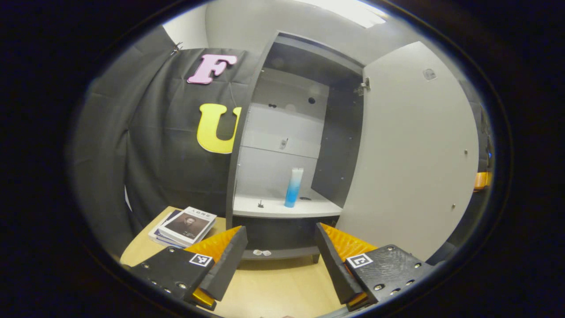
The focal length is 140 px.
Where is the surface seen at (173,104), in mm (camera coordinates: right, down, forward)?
(-663, -397, 605)

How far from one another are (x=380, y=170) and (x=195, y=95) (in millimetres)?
993

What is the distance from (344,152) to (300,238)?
43.4 centimetres

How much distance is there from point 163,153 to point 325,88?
1.016m

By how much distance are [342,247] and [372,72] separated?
568mm

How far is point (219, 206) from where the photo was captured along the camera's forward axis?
0.763 m

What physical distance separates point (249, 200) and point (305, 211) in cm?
17.5

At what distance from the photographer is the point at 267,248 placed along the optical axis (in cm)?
41.0

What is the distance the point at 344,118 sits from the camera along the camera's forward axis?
1.686 feet

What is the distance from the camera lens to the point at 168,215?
54.0cm

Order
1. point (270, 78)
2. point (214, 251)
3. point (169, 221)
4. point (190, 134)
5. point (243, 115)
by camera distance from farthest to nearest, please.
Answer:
point (190, 134), point (270, 78), point (169, 221), point (243, 115), point (214, 251)

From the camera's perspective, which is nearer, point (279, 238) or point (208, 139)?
point (279, 238)

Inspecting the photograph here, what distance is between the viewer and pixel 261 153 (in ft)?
1.994

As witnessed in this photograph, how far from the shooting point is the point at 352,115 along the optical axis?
0.468 meters

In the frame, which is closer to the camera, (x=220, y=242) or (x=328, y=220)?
(x=220, y=242)

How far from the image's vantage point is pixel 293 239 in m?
0.493

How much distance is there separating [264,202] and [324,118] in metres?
0.544

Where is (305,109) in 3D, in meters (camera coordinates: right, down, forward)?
(0.119, -0.286, 0.639)

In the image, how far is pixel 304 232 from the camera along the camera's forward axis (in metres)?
0.555

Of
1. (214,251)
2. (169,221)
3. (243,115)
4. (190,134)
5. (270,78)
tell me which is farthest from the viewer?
(190,134)

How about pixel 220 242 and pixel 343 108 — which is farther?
pixel 343 108

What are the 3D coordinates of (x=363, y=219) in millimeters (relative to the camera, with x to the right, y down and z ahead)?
(235, 189, 319)

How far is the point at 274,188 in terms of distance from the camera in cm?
58.2
